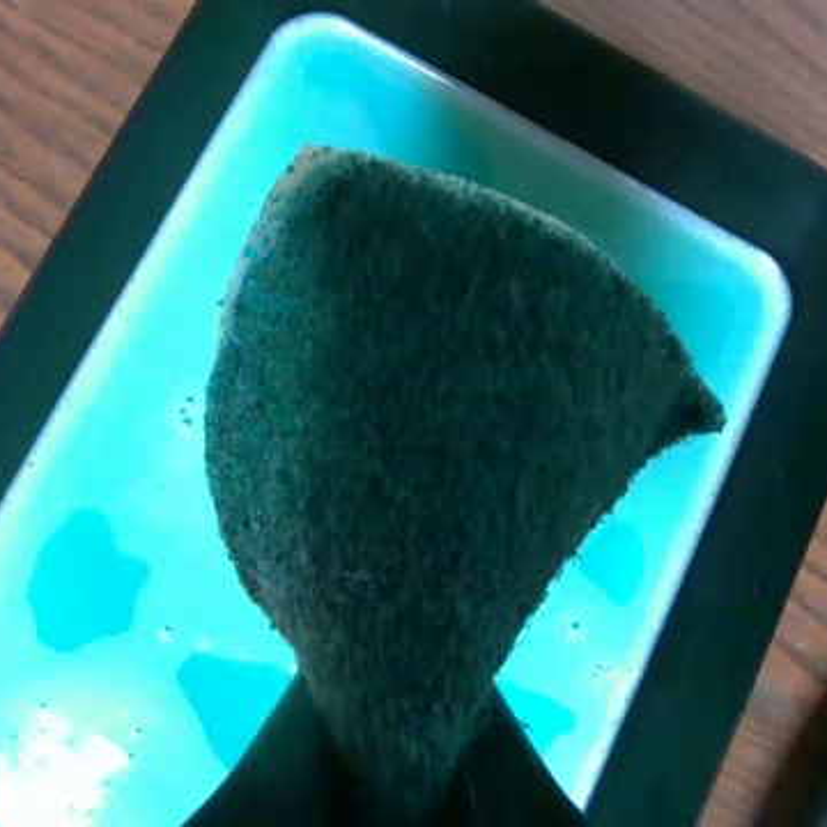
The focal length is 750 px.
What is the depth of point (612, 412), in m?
0.075
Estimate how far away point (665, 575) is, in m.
0.210
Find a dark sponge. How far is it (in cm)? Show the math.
Position in the image: (455, 387)
Edge pixels: (267, 612), (560, 223)
Size in the image = sqrt((560 - 267)^2 + (612 - 223)^2) = 487 px
Real size ≈ 4.9 cm
Distance = focal length * real size / size in the image = 750 * 4.9 / 487 = 7.5 cm
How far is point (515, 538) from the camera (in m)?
0.071
